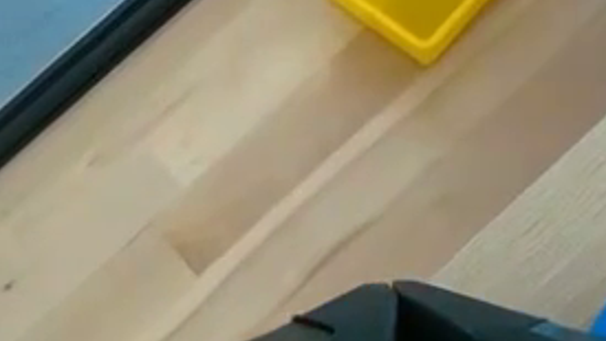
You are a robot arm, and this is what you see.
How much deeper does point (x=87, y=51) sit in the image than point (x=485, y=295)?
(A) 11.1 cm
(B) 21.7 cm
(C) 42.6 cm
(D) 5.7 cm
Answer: B
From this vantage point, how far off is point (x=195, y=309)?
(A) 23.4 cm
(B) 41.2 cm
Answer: B
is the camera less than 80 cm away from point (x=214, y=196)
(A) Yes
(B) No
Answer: A
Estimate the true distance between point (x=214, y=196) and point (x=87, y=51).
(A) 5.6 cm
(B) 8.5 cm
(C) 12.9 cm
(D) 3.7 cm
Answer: C
